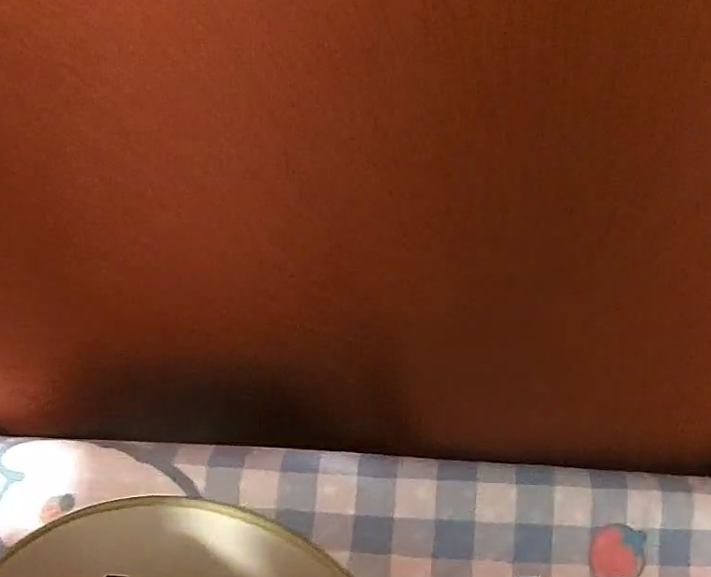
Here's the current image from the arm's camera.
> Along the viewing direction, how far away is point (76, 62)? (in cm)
11.1
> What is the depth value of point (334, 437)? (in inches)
8.5
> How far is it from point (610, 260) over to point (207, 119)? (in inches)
4.1
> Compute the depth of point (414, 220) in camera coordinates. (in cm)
14.1
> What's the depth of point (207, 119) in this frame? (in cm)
12.4
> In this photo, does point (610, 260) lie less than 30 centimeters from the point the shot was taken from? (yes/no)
yes
